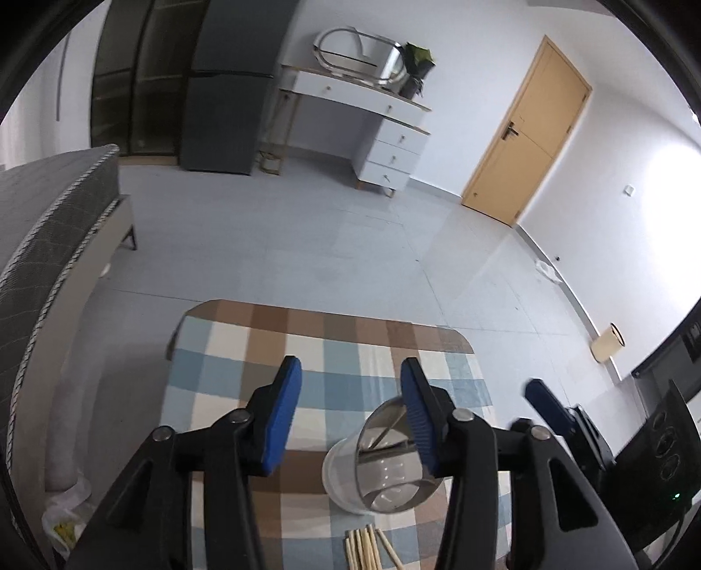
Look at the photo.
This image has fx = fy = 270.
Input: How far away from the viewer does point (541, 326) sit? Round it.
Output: I'd estimate 1.5 metres.
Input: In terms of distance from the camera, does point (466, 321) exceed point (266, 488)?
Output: Yes
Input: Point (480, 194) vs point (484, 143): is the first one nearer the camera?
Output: No
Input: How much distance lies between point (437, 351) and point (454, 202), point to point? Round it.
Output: roughly 2.3 metres
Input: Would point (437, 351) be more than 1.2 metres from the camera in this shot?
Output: No
